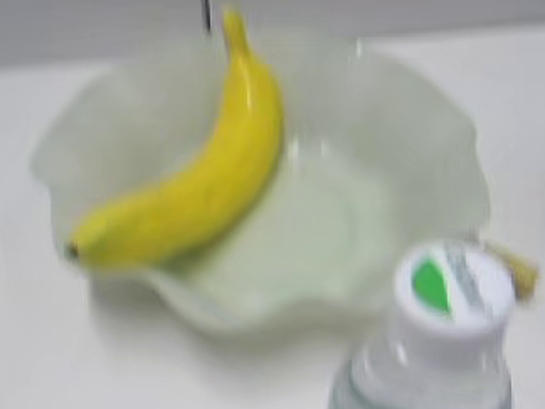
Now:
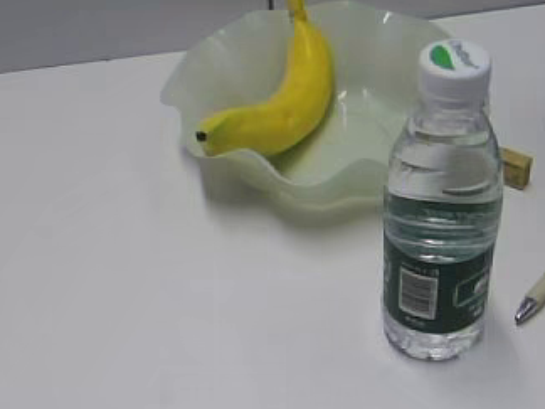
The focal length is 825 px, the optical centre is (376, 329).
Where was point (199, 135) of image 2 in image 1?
[69, 249]
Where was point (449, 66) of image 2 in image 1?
[444, 308]
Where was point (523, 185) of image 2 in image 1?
[527, 298]
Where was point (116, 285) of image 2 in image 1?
out of view
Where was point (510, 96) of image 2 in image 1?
[514, 151]
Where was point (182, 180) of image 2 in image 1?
[64, 268]
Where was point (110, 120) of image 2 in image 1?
out of view
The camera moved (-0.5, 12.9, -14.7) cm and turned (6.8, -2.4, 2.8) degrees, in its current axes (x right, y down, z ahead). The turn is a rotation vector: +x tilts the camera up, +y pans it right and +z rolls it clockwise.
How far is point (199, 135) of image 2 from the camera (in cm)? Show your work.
In image 1: (69, 249)
Lens distortion: small
With the camera's turn undone = (69, 249) rotated by (-6.8, 2.4, -2.8) degrees = (108, 362)
Parallax in y = 362 - 135 = 227 px
Pixels from centre = 362 - 329 = 33 px
Depth = (focal length * move down - pixels from centre * move ahead) / parallax = (825 * 12.9 - 33 * (-14.7)) / 227 = (10642.5 - (-485.1)) / 227 = 11127.6 / 227 = 49.0 cm
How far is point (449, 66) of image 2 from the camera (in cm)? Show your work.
In image 1: (444, 308)
Lens distortion: small
With the camera's turn undone = (444, 308) rotated by (-6.8, 2.4, -2.8) degrees = (481, 402)
Parallax in y = 402 - 66 = 336 px
Pixels from centre = 402 - 329 = 73 px
Depth = (focal length * move down - pixels from centre * move ahead) / parallax = (825 * 12.9 - 73 * (-14.7)) / 336 = (10642.5 - (-1073.1)) / 336 = 11715.6 / 336 = 34.9 cm
